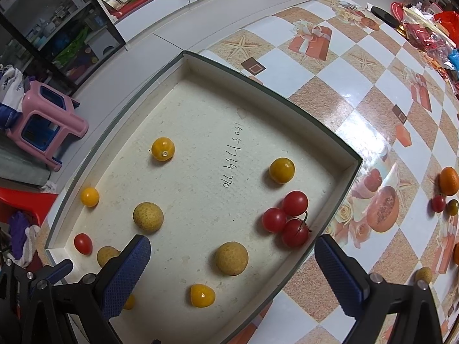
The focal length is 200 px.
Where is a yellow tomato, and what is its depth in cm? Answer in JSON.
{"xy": [282, 171], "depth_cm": 15.5}
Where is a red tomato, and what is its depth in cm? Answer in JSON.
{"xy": [83, 244], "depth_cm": 15.9}
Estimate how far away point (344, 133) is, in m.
0.182
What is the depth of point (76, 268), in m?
0.172
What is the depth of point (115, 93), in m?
0.938
